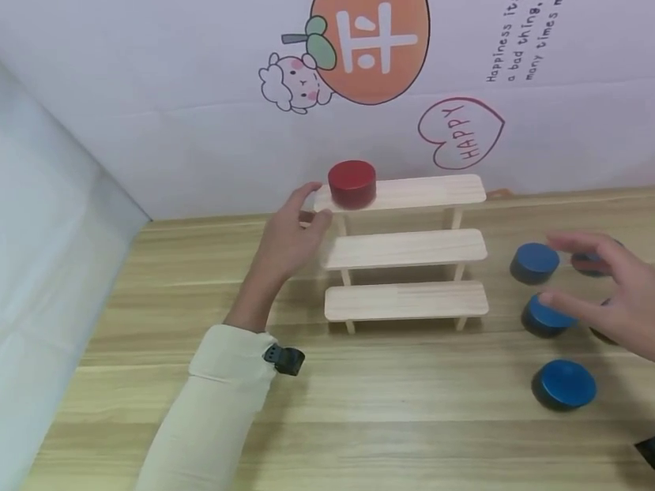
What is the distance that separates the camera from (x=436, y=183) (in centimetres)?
45.1

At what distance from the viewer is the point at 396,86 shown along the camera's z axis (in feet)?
1.46

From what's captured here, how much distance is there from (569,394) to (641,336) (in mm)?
138

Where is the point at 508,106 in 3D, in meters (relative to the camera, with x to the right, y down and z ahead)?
(0.272, -0.232, 0.565)

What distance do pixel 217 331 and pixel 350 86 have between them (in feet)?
1.12

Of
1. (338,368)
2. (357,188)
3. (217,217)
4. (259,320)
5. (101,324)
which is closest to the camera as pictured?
(259,320)

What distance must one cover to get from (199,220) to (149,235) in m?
0.09

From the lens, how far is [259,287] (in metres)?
0.37

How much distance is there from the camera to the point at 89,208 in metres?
0.58

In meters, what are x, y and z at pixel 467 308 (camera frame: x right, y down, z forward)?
(0.168, 0.085, 0.446)

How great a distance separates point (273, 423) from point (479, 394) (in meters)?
0.25

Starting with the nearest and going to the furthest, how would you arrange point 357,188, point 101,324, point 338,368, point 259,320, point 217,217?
1. point 259,320
2. point 357,188
3. point 338,368
4. point 101,324
5. point 217,217

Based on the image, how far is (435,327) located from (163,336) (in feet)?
1.26

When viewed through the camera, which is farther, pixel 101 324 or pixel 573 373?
pixel 101 324

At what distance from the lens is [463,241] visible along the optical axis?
0.44m

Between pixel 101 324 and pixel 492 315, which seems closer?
pixel 492 315

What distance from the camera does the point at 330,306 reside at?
0.47 metres

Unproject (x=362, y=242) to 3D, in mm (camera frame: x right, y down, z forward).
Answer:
(42, -4, 459)

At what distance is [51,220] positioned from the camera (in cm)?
51.3

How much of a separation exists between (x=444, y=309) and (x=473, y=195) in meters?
0.15

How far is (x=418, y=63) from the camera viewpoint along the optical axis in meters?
0.42

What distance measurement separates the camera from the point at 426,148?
1.747ft

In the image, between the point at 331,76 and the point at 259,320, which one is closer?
the point at 259,320
